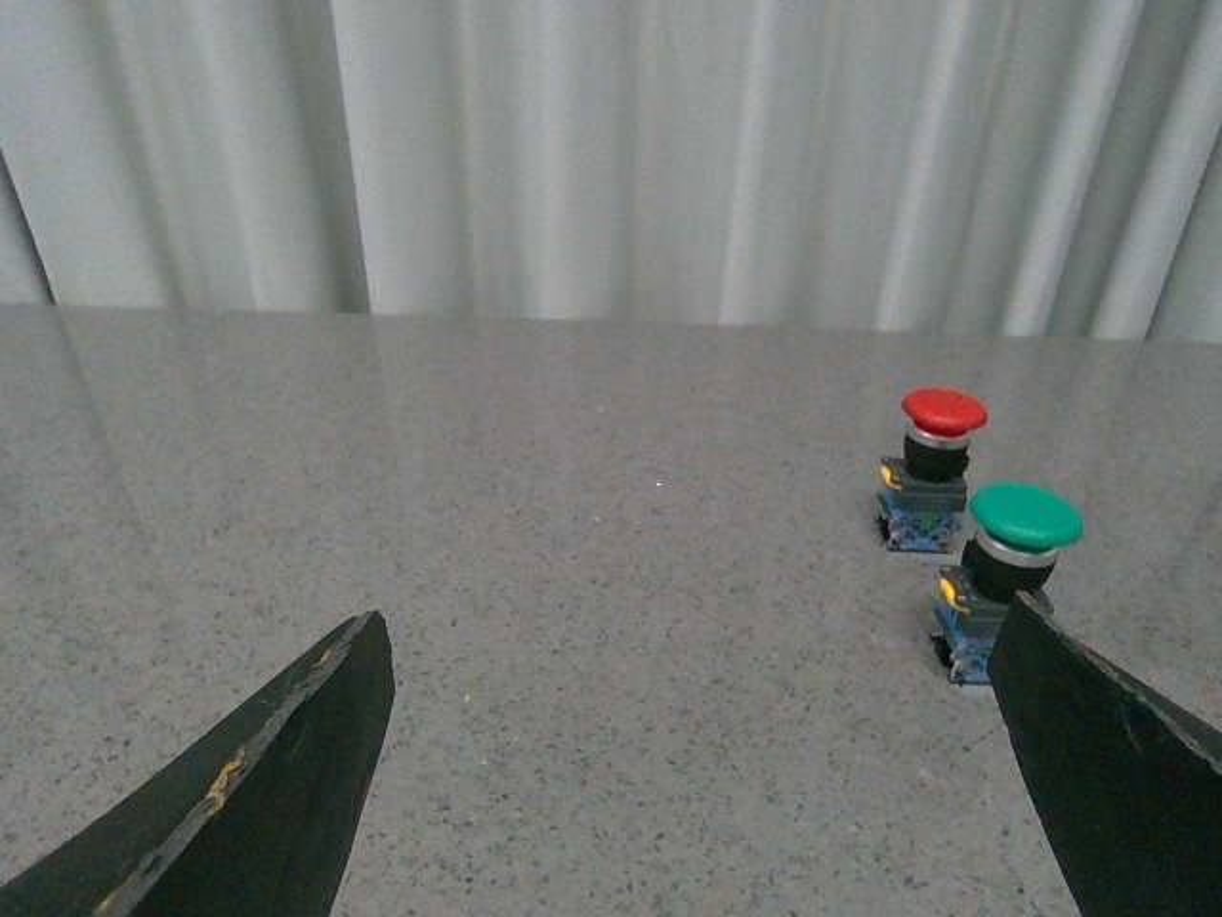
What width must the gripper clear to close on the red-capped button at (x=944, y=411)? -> 3.7 cm.
